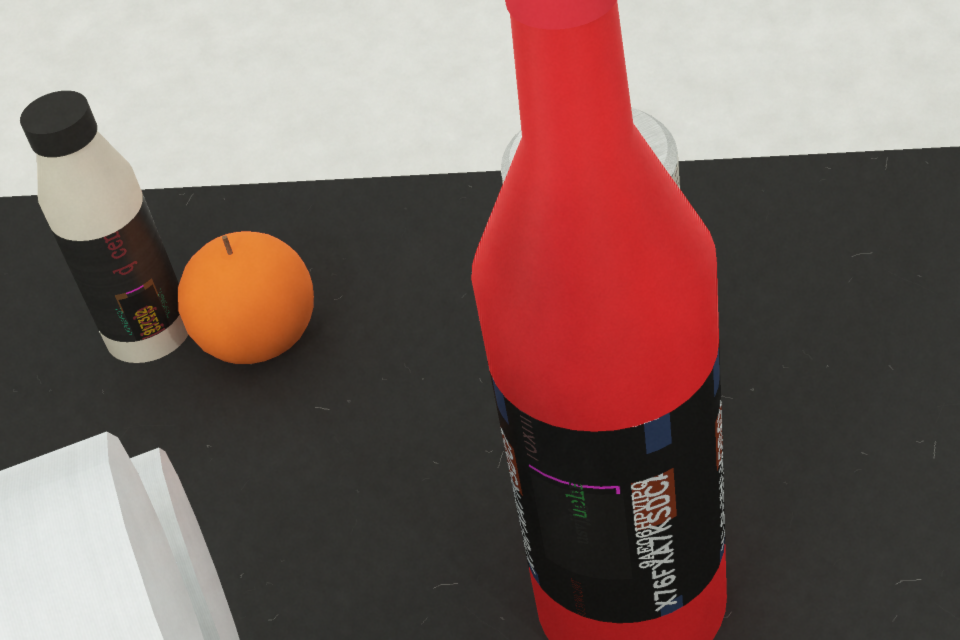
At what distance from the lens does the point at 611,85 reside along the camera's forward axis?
15.49 inches

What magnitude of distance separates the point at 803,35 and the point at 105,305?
144.2 centimetres

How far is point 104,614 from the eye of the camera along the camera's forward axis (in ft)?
0.864

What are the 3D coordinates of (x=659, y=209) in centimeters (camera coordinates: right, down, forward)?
(5.2, -3.2, 42.3)

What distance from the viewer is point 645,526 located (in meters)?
0.492

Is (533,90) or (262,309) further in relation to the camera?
(262,309)

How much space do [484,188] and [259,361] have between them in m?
0.161

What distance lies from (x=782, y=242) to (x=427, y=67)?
4.433 feet

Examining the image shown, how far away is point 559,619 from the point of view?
1.811ft

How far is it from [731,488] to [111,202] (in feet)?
0.977

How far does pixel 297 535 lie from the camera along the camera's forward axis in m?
0.631

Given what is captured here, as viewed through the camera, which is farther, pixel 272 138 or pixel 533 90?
pixel 272 138

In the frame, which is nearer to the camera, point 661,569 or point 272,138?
point 661,569

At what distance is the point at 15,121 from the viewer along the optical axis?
6.747ft

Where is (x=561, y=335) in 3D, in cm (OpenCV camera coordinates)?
(2.4, 0.5, 42.9)

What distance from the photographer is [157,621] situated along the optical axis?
265 mm

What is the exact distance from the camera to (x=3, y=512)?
0.904 feet
